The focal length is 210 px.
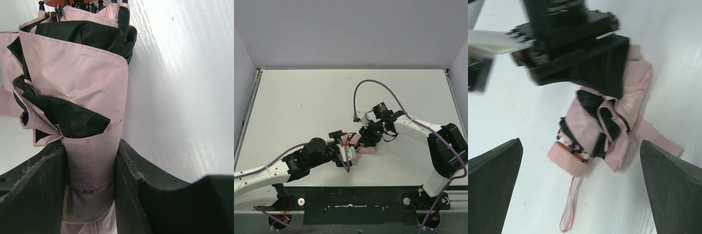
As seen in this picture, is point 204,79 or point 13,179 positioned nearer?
point 13,179

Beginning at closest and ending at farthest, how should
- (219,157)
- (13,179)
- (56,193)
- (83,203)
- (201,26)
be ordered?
(13,179)
(56,193)
(83,203)
(201,26)
(219,157)

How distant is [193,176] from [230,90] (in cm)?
7.2

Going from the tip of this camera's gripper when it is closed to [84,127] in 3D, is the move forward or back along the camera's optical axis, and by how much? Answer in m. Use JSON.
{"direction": "back", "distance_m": 0.037}

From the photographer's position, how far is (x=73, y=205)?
12.3 centimetres

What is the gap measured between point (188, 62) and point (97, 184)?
106mm

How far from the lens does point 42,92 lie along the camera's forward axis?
4.65 inches

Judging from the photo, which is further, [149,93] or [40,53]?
[149,93]

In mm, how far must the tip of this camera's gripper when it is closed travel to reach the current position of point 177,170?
79

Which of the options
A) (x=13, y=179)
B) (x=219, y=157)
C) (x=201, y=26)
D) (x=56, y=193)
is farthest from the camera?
(x=219, y=157)

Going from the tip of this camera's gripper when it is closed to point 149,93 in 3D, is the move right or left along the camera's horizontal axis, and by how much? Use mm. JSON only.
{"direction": "right", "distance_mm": 44}

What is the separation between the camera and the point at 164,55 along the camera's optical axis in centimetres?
15.8

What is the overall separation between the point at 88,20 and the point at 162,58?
0.224 ft

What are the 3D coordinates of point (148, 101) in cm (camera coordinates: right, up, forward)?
(2.3, 1.2, 16.7)

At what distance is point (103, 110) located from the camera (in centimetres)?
11.4

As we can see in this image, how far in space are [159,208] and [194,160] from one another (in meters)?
0.133

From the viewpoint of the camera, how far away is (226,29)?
15.0 cm

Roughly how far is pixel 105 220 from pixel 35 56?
10.6cm

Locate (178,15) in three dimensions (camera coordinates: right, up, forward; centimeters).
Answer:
(4.2, 7.0, 15.0)

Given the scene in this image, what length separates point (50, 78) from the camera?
113mm

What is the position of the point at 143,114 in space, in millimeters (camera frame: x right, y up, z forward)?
(20, 2, 170)

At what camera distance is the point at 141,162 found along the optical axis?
3.84 inches

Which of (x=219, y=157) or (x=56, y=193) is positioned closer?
(x=56, y=193)

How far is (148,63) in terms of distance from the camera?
0.525 feet

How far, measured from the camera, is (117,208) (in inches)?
4.62

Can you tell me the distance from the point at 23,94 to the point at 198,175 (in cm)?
14.7

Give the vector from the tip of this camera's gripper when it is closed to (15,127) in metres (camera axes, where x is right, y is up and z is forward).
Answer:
(-0.074, 0.008, 0.037)
